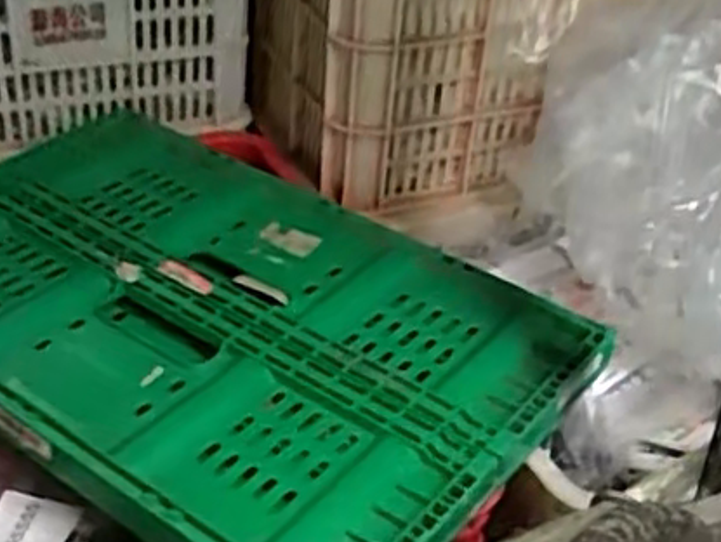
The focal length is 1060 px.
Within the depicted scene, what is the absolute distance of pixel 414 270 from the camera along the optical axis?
1.03m

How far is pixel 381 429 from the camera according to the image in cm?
83.3

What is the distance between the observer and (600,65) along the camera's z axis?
1.05 metres

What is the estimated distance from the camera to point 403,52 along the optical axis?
1.10 metres

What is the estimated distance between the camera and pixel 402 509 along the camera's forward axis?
754mm

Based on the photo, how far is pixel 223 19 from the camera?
1.30m

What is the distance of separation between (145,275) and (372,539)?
14.06 inches

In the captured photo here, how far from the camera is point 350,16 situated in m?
1.11

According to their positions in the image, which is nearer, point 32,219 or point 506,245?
point 32,219

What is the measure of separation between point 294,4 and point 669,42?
0.44 m

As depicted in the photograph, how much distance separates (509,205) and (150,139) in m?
0.42

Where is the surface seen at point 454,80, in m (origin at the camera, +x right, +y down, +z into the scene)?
(0.102, -0.208, 1.166)

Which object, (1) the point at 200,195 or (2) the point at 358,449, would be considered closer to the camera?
(2) the point at 358,449

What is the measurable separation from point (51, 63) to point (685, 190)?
2.339 feet

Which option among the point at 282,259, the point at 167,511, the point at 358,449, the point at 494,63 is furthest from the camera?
the point at 494,63

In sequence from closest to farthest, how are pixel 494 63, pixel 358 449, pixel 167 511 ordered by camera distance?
pixel 167 511 < pixel 358 449 < pixel 494 63

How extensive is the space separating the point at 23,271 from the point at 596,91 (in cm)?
58.1

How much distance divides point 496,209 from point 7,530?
64.3 cm

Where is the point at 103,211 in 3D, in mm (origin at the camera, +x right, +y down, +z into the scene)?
(-261, -61, 1066)

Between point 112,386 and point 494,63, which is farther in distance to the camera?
point 494,63

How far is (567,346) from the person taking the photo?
928 mm

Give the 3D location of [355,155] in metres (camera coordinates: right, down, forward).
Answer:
(-0.006, -0.127, 1.168)

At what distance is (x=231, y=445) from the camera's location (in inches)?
31.94
